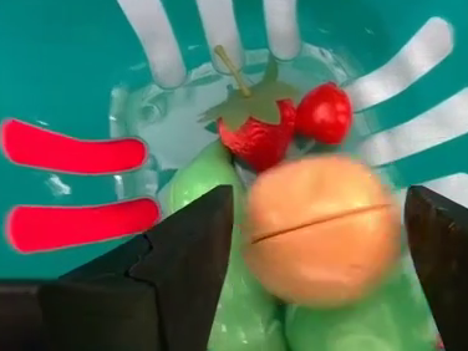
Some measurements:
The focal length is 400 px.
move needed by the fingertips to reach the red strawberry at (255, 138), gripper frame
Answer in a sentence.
Shift 21 millimetres to the left, 4 millimetres up and 40 millimetres forward.

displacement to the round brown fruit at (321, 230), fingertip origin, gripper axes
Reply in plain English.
1 millimetre to the left, 4 millimetres down and 6 millimetres back, gripper frame.

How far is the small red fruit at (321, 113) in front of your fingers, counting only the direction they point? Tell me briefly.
58 millimetres forward.

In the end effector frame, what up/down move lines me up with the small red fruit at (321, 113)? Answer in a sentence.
It's 8 millimetres up.

